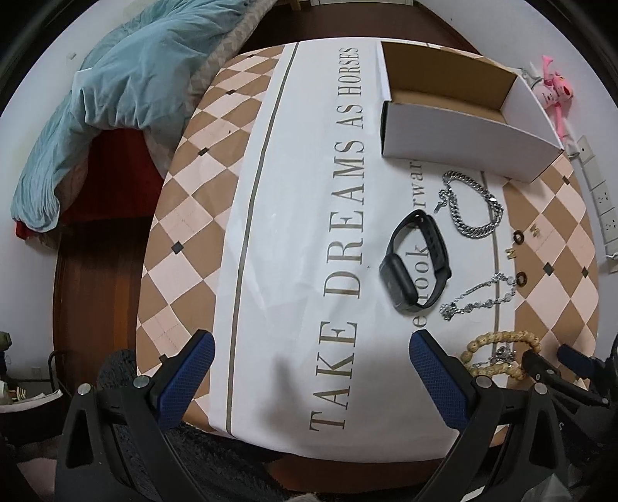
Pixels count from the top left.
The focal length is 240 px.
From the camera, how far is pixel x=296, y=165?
About 21.4 cm.

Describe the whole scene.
A table with a checkered and lettered cover stands in a room, with an open white box at its far end and a black wristband and bracelets on its right side. Blue bedding is at the upper left, and wall sockets are on the right. Dark gripper fingers with blue pads reach in from the bottom.

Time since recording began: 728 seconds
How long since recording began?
728 seconds

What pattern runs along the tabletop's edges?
It has a brown and pale pink diamond checkered pattern with small dark squares.

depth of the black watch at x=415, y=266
About 17.5 cm.

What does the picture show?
A wrist-camera view of a covered table holding an open white box, a black smart band and several bracelets, with gripper fingers at the bottom.

